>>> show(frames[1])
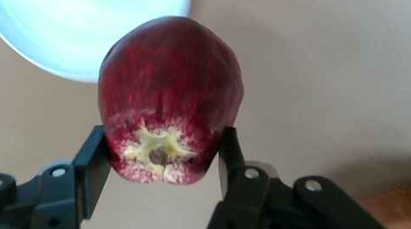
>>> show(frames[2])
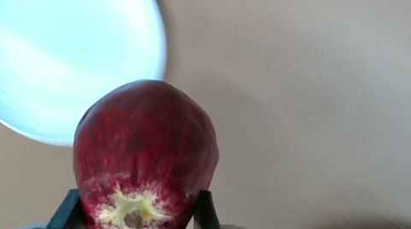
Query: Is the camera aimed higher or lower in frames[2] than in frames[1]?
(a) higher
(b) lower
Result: a
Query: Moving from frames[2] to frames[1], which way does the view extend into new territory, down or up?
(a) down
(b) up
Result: a
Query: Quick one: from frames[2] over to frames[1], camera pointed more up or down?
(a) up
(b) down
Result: b
